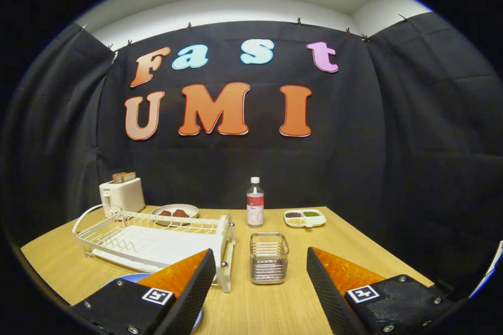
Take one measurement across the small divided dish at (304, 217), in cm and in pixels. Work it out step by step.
Actual span: about 15.9 cm
Edge pixels: (283, 218), (326, 218)
Span in pixels = 326 - 283 = 43 px
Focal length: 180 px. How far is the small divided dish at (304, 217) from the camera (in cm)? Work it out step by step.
Depth = focal length * actual span / span in pixels = 180 * 15.9 / 43 = 66.6 cm
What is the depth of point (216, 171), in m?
0.867
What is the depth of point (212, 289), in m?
0.282
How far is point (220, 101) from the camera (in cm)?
81.2
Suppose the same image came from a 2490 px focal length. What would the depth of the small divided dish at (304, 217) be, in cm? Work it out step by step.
Depth = focal length * actual span / span in pixels = 2490 * 15.9 / 43 = 920.7 cm
